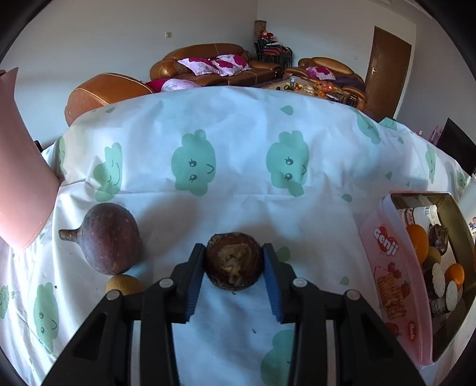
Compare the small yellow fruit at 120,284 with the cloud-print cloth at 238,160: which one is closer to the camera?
The small yellow fruit, by the look of it.
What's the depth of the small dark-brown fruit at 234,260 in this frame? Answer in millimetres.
Looks like 100 millimetres.
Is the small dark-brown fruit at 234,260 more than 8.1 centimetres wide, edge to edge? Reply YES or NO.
NO
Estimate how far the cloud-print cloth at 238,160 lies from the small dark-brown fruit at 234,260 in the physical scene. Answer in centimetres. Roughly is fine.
Looks like 10 centimetres.
